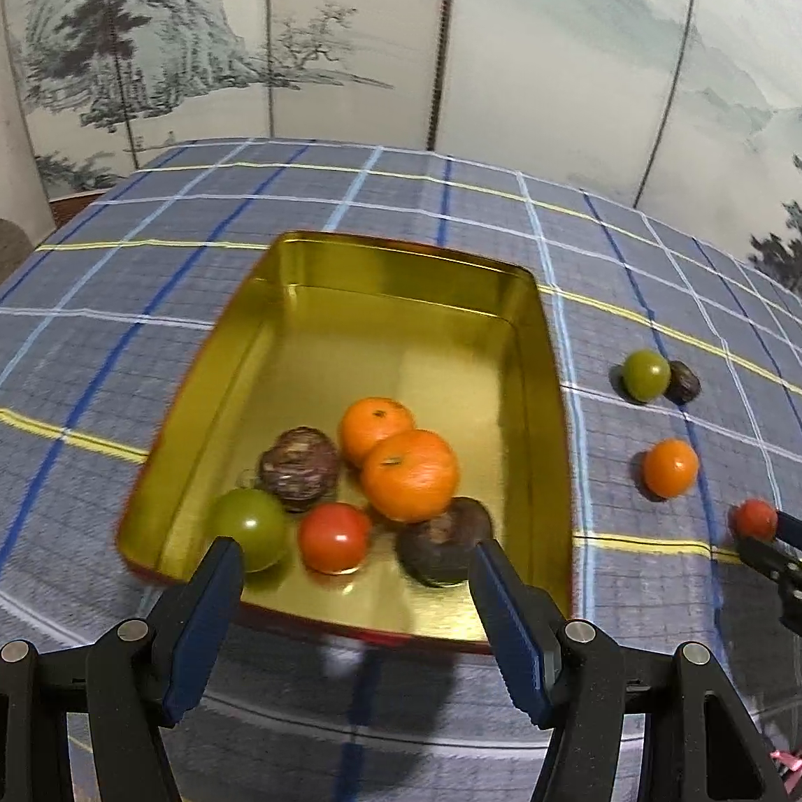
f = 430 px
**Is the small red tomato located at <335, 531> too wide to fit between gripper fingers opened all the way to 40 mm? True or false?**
false

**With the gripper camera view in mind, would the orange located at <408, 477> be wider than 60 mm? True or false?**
false

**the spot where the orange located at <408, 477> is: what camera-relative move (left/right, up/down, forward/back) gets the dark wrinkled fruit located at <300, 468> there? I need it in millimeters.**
right 46 mm; down 2 mm; back 24 mm

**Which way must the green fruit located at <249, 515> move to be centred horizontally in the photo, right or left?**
right

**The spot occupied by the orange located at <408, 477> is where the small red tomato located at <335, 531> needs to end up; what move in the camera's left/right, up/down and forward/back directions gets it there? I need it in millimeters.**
right 29 mm; up 23 mm; back 4 mm

